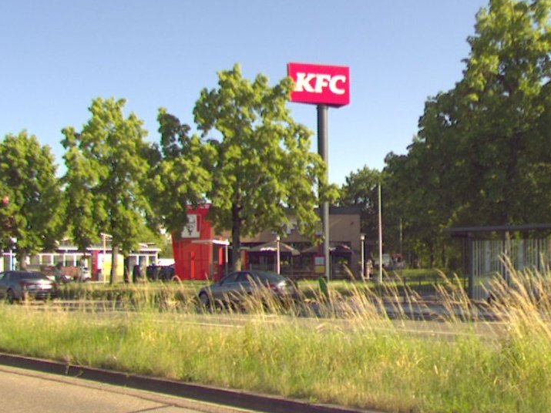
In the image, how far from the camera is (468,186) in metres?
29.7

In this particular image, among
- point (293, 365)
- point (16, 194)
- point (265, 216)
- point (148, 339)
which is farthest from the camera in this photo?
point (16, 194)

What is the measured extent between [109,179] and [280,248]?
1422 centimetres

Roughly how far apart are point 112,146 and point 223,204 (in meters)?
14.7

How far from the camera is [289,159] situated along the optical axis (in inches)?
1524

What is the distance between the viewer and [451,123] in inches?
1234

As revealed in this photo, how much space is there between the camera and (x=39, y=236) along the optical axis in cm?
5596

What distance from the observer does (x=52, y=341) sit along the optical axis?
11.3 meters

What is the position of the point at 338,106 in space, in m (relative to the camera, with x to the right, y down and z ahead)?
(4.53, -6.80, 54.25)

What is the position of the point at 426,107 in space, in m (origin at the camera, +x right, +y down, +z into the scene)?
(6.38, -4.02, 32.11)

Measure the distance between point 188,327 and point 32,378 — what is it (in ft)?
7.56

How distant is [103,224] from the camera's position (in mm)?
49071

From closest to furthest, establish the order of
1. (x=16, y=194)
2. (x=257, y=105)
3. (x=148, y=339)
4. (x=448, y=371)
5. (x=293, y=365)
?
(x=448, y=371), (x=293, y=365), (x=148, y=339), (x=257, y=105), (x=16, y=194)

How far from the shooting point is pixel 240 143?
41353 mm

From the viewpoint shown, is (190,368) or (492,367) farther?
(190,368)

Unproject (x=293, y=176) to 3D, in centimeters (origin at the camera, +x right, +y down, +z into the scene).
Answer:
(93, -142, 3800)

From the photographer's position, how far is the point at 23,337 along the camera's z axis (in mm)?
11944

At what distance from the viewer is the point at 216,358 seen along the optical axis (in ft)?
29.4

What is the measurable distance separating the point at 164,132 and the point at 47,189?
1085 cm

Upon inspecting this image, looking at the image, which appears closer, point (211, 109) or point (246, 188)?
point (246, 188)

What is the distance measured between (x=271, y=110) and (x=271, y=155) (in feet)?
9.04

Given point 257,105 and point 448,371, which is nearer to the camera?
point 448,371

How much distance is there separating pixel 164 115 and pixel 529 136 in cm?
2121
